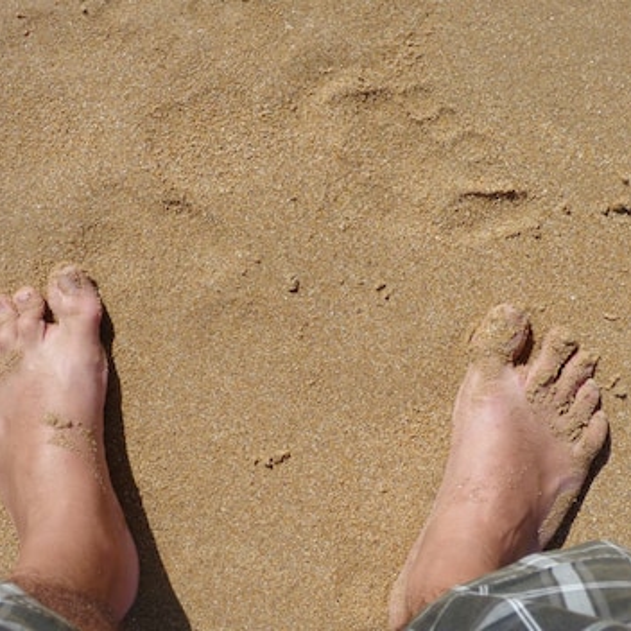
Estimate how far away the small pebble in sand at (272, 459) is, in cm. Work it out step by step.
Edge pixels: (253, 465), (291, 453)
Real size ≈ 2.8 cm
Size in pixels = √((291 − 253)² + (465 − 453)²) = 40 px
Focal length ≈ 1030 px
Distance = focal length × real size ÷ size in pixels = 1030 × 2.8 ÷ 40 = 72.1 cm
